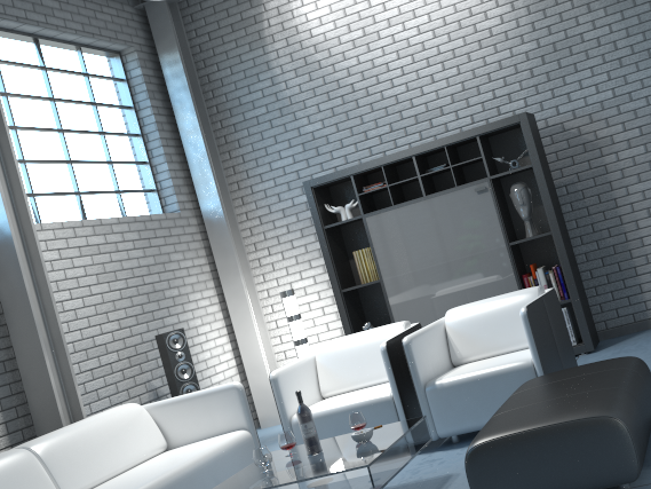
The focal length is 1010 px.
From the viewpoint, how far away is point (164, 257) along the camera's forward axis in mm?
8477

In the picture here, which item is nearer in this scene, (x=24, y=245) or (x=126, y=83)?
(x=24, y=245)

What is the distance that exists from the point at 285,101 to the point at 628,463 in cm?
589

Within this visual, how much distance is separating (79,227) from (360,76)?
9.03 ft

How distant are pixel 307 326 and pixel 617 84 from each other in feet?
11.2

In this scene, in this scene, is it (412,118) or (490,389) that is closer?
(490,389)

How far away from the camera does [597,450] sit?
376cm

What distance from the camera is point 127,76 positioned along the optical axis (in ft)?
29.6

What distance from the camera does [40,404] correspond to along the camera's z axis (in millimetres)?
6371

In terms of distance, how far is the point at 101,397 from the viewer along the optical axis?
23.7 feet

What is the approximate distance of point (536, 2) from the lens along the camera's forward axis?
8165mm

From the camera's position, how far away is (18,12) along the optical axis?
7.57 metres

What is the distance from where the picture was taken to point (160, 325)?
8.16 meters

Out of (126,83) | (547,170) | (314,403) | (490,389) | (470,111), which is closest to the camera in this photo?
(490,389)

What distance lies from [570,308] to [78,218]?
389 centimetres

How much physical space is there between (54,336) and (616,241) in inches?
172

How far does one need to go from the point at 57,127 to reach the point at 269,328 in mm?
2587

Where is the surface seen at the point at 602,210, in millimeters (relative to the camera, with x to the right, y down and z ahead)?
(2250, -278, 8086)

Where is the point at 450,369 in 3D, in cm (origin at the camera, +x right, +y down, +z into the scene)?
(77, 77, 621)

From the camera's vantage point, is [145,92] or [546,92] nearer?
[546,92]

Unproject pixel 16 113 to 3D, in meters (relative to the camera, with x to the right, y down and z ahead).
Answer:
(-2.22, -0.95, 7.55)

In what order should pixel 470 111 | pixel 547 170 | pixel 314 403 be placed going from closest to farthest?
1. pixel 314 403
2. pixel 547 170
3. pixel 470 111

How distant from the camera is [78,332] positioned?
7.20 metres
